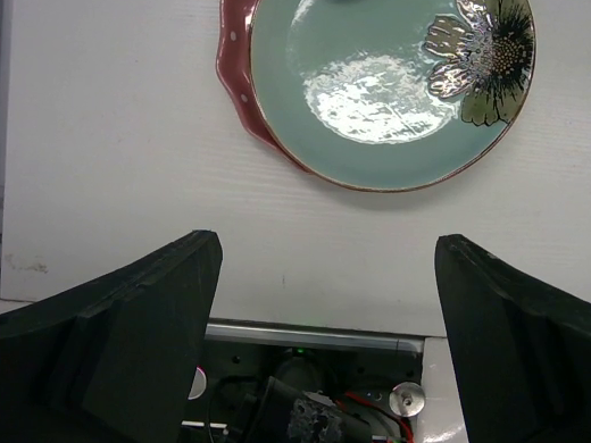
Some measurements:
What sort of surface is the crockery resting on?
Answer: A white tabletop with a faint grain.
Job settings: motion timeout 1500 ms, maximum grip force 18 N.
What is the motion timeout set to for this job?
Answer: The motion timeout is set to 1500 ms.
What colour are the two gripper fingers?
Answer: Black.
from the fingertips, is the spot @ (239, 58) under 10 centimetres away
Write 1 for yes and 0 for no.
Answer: 0
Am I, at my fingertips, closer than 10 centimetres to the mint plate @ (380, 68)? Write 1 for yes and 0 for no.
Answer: 0
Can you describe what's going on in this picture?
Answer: A gripper with two dark fingers is pointed at a pale tabletop. Near the top, a glossy green plate with a metallic flower design sits over a reddish dish with a wavy, dotted rim. Below the table edge there is a dark area with some wires and metal parts.
